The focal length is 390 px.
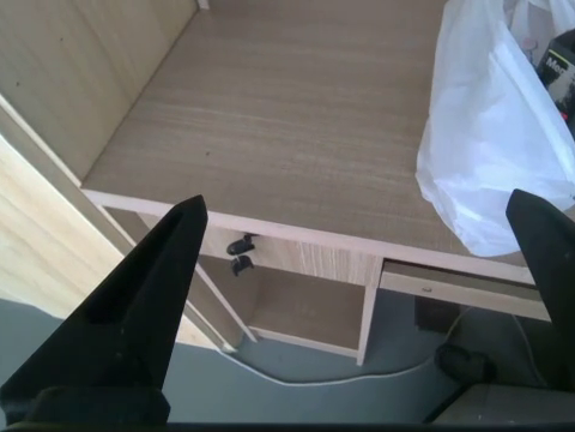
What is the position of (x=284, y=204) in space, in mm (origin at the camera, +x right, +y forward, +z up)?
(-2, 359, 10)

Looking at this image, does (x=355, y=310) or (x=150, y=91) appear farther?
(x=355, y=310)

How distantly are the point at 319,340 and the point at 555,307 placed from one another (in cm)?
76.8

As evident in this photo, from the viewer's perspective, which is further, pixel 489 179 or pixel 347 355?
pixel 347 355

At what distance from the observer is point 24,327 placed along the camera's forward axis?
3.356 ft

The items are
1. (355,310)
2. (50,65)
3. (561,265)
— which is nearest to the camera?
(561,265)

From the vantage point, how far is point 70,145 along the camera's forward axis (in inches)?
14.87

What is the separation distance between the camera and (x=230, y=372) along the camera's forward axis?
35.93 inches

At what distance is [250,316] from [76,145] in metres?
0.562

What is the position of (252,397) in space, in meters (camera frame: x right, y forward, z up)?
(-0.077, 0.880, -0.408)

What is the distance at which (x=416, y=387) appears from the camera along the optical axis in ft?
2.771

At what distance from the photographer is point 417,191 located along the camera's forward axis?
0.349m

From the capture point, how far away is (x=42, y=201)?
406 millimetres

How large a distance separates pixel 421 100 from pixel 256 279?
564 millimetres

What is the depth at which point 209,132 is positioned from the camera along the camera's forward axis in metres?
0.413

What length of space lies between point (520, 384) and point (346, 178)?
2.507ft

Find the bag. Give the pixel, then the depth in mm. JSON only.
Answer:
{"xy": [486, 132], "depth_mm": 256}

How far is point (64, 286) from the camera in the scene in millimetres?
665
